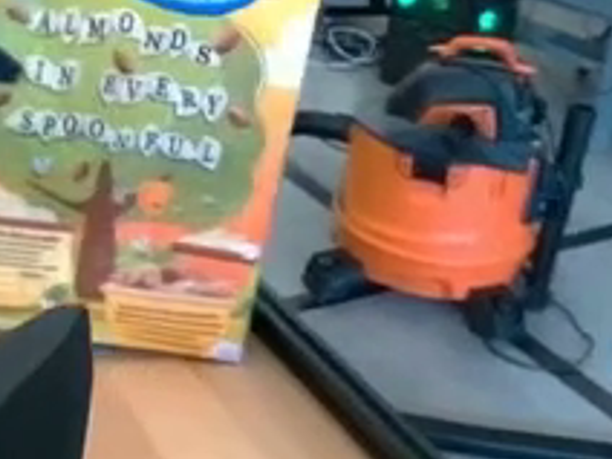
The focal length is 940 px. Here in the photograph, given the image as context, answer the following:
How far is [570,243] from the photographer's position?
2728mm

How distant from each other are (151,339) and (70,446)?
1.526ft

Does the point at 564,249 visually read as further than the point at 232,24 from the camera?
Yes

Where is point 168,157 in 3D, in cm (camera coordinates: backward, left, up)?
(-51.7, 7.7, 4.0)

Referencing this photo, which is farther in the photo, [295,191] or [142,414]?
[295,191]

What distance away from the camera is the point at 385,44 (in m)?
3.909

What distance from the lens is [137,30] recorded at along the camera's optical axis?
48.9 cm

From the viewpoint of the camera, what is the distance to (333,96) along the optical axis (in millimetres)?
3724

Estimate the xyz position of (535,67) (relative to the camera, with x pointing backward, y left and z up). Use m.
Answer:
(-2.272, -0.542, 0.388)

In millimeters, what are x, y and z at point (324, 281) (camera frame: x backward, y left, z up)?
(-2280, -40, -122)

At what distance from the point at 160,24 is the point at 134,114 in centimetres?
5.1

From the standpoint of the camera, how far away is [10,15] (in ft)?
1.588

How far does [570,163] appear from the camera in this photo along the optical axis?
2.240 meters

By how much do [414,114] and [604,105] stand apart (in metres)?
1.499

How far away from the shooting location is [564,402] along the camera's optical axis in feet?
6.618

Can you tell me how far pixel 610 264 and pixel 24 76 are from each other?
7.756ft

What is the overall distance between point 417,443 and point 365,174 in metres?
1.757

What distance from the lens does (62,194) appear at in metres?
0.522

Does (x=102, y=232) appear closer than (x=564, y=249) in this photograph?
Yes

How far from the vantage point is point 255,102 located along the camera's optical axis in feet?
1.664

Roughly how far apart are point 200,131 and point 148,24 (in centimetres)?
6.4
